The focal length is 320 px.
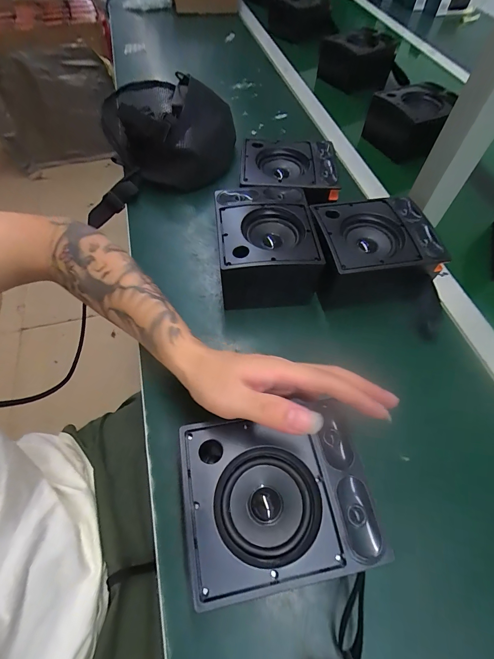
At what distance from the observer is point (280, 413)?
0.219 m

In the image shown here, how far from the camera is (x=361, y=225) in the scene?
1.336 feet

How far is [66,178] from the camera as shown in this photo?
1.686 metres

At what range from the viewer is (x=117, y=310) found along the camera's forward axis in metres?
0.333

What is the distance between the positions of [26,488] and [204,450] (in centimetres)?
25.5

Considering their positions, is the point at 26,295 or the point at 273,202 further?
the point at 26,295

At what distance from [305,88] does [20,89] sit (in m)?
1.481

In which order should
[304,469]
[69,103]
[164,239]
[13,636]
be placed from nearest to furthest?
[304,469], [13,636], [164,239], [69,103]

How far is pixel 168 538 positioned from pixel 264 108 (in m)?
0.770

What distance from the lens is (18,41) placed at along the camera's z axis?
1350 millimetres

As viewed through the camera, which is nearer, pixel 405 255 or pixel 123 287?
pixel 123 287

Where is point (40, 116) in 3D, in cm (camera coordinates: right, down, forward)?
(-97.2, -99.9, 150.1)

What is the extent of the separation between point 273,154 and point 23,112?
5.524ft

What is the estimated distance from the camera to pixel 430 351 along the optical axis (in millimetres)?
392

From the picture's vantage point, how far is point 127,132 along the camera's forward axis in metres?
0.502

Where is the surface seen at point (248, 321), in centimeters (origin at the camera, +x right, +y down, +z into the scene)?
(0.2, -1.1, 42.0)

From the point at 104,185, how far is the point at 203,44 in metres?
0.971

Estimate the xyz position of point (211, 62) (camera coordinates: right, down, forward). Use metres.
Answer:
(-0.097, -0.734, 0.879)

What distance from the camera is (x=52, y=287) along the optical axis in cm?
122.3

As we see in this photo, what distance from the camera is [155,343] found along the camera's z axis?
0.303 meters

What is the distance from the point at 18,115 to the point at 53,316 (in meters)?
1.062

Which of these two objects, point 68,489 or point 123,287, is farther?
point 68,489

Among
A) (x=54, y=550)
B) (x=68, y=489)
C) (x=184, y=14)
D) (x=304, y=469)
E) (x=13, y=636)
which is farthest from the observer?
(x=184, y=14)
